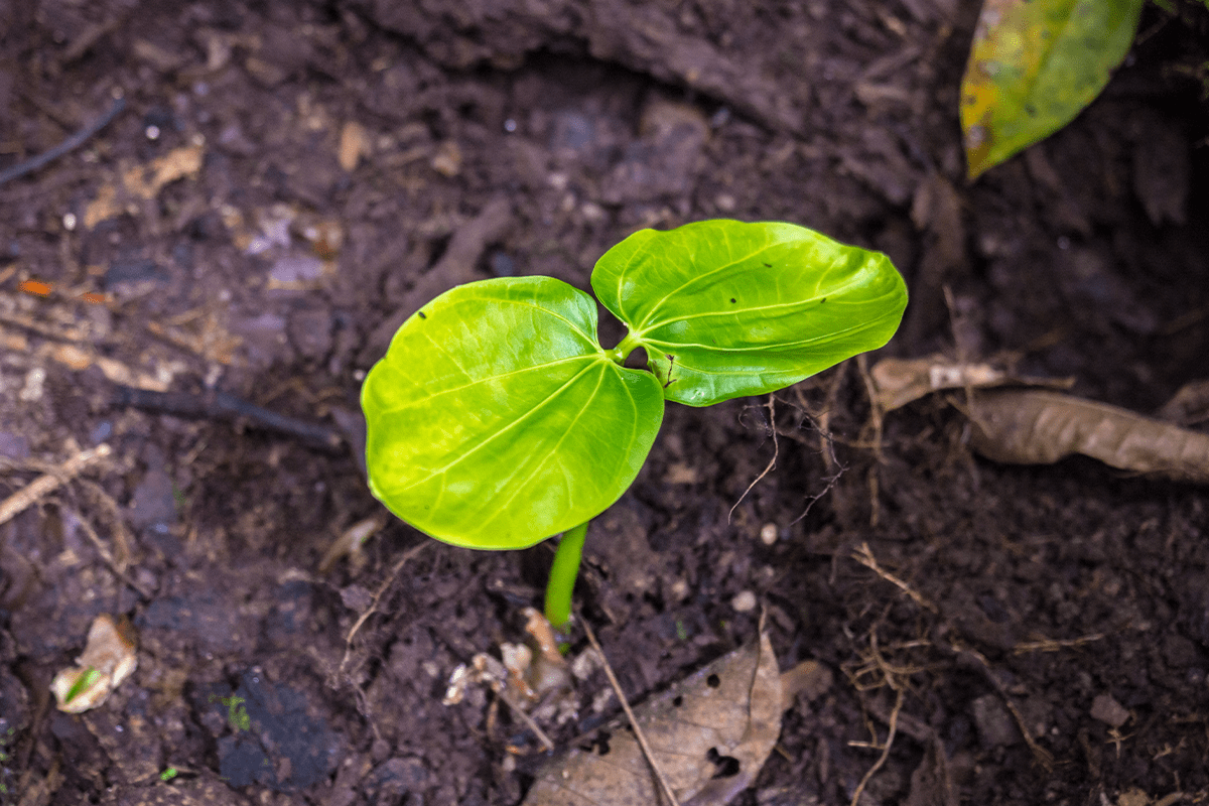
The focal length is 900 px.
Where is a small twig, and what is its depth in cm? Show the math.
Position in the image: (226, 413)
Edges: (115, 389), (343, 440)
Apparent size = sqrt((343 - 115)^2 + (440 - 389)^2) = 234 px
True size ≈ 4.8 cm
Distance from the camera = focal length * true size / apparent size = 900 * 4.8 / 234 = 18.5 cm
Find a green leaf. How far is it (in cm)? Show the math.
Position in the image: (745, 304)
Edges: (599, 300), (905, 304)
Apparent size = sqrt((905 - 599)^2 + (304 - 300)^2) = 306 px
True size ≈ 4.6 cm
Distance from the camera = focal length * true size / apparent size = 900 * 4.6 / 306 = 13.5 cm
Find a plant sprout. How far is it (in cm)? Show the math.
Position in the image: (574, 404)
Edges: (371, 477), (879, 254)
Apparent size = sqrt((879 - 371)^2 + (477 - 254)^2) = 555 px
True size ≈ 8.2 cm
Distance from the camera = focal length * true size / apparent size = 900 * 8.2 / 555 = 13.3 cm
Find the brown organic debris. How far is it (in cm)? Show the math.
Position in the image: (97, 666)
Edges: (64, 710), (128, 624)
Apparent size = sqrt((128 - 64)^2 + (710 - 624)^2) = 107 px
True size ≈ 2.0 cm
Distance from the camera = focal length * true size / apparent size = 900 * 2.0 / 107 = 16.8 cm
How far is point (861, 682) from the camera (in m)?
0.165
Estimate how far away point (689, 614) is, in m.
0.171
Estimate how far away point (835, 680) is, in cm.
16.8
